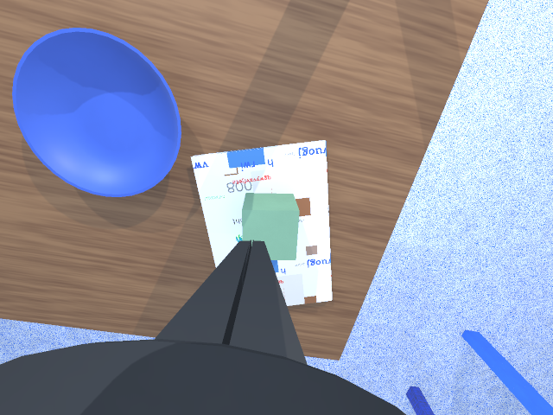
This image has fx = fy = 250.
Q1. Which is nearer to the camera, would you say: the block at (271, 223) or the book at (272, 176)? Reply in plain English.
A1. The block is nearer the lens.

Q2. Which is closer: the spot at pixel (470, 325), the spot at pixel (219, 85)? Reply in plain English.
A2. Should be the spot at pixel (219, 85).

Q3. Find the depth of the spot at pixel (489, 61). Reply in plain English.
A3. The camera is 38.9 inches from the spot at pixel (489, 61).

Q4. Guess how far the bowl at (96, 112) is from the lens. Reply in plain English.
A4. It's 10.6 inches away.

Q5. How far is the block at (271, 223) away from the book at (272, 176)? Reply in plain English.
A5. Roughly 2.6 inches in a straight line.

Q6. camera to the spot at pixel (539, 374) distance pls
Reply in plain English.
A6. It's roughly 64.7 inches from the lens.

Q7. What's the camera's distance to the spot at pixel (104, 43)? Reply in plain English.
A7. Close to 9.2 inches.

